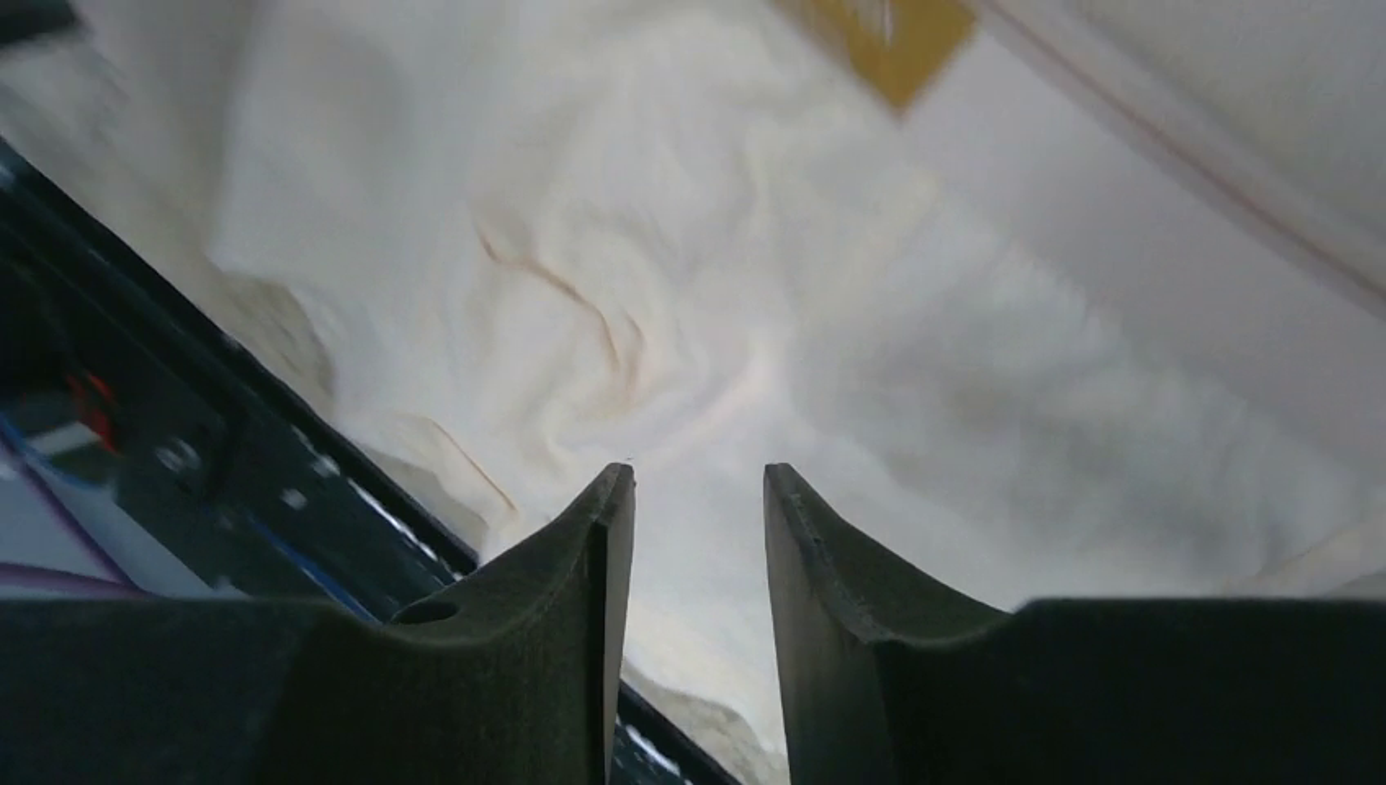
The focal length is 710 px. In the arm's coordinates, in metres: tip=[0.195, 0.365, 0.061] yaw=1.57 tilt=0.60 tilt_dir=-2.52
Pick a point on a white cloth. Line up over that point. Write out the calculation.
White cloth: at (599, 221)
Where the gripper would land: (774, 384)
Error right in the image ≈ -0.051 m
Error up in the image ≈ 0.041 m
Image right, in the arm's axes = (cos(yaw), sin(yaw)) = (cos(1.57), sin(1.57)) = (0.001, 1.000)
Image up, in the arm's axes = (-sin(yaw), cos(yaw)) = (-1.000, 0.001)
Move = error right × image right + error up × image up = -0.051 × (0.001, 1.000) + 0.041 × (-1.000, 0.001) = (-0.041, -0.051) m
Target = tip + move = (0.195, 0.365) + (-0.041, -0.051) = (0.154, 0.314) m
Distance to move = √((-0.041)² + (-0.051)²) = 0.065 m
Lined up already (within 0.02 m)? 0.065 ≥ 0.02, so no
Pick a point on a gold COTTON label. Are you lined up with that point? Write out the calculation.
Gold COTTON label: at (898, 36)
Where the gripper would land: (774, 384)
Error right in the image ≈ 0.025 m
Error up in the image ≈ 0.085 m
Image right, in the arm's axes = (cos(yaw), sin(yaw)) = (cos(1.57), sin(1.57)) = (0.001, 1.000)
Image up, in the arm's axes = (-sin(yaw), cos(yaw)) = (-1.000, 0.001)
Move = error right × image right + error up × image up = 0.025 × (0.001, 1.000) + 0.085 × (-1.000, 0.001) = (-0.085, 0.025) m
Target = tip + move = (0.195, 0.365) + (-0.085, 0.025) = (0.110, 0.390) m
Distance to move = √((-0.085)² + 0.025²) = 0.089 m
Lined up (within 0.02 m)? 0.089 ≥ 0.02, so no
